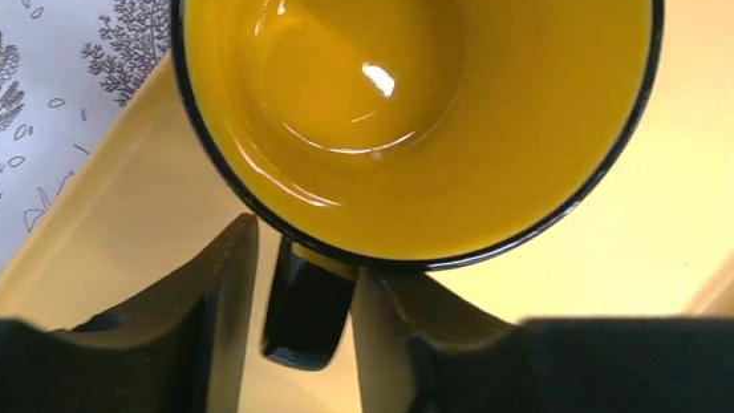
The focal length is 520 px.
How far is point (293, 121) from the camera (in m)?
0.163
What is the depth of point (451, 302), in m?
0.085
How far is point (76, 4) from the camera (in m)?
0.168
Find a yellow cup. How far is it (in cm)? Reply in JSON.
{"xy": [420, 19], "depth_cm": 15.7}
